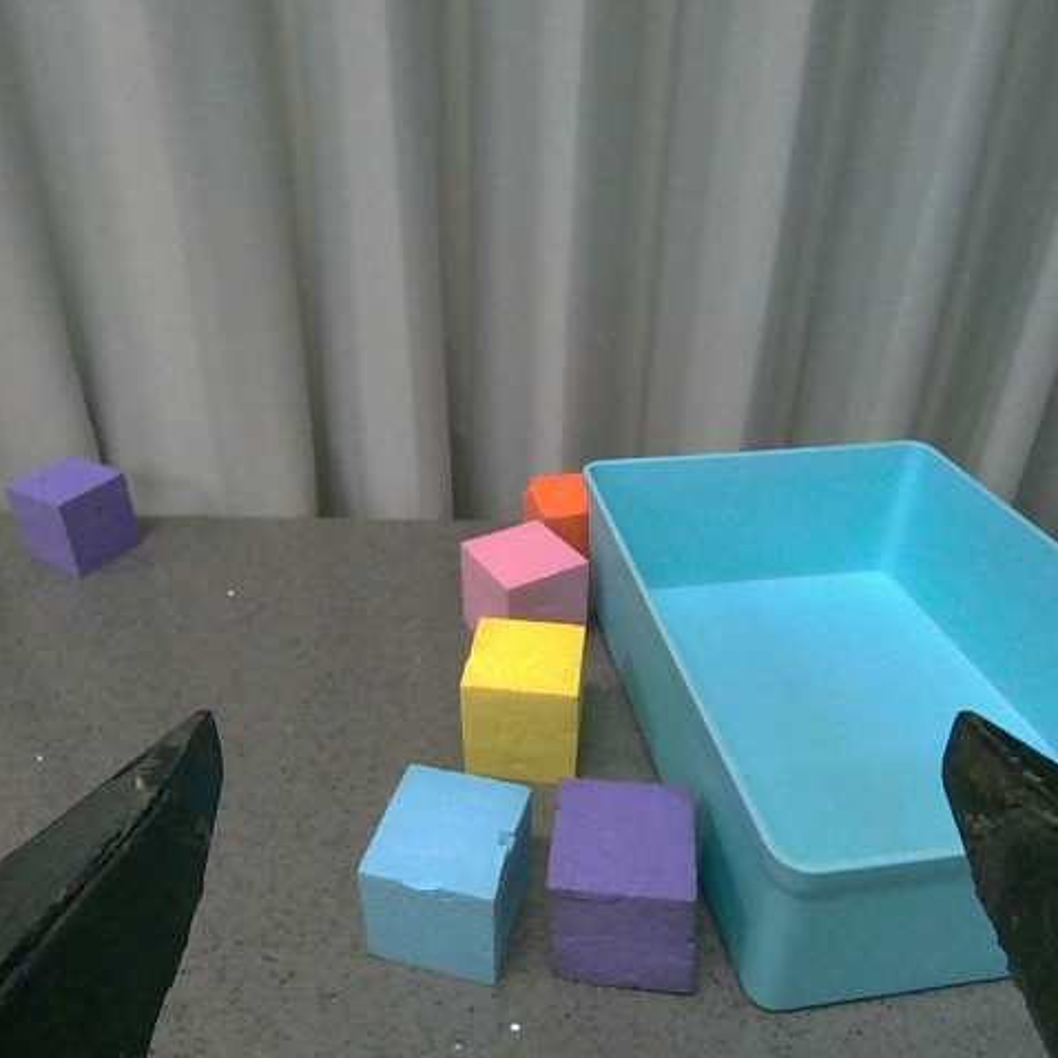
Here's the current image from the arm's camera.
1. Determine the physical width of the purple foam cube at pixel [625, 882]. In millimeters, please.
58 millimeters
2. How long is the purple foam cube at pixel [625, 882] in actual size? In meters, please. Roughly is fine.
0.08 meters
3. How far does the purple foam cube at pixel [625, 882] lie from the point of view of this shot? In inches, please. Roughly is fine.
14 inches
